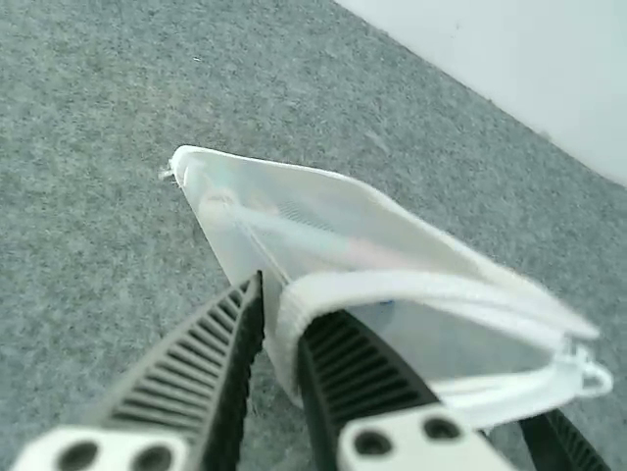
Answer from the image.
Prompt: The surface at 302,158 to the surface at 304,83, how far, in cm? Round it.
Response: 8

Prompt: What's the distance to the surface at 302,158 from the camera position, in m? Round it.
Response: 0.37

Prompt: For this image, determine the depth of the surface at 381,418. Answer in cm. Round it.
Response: 8

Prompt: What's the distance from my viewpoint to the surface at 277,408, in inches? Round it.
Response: 11

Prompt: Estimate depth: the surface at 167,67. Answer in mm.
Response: 348

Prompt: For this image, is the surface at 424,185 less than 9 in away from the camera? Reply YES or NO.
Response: NO

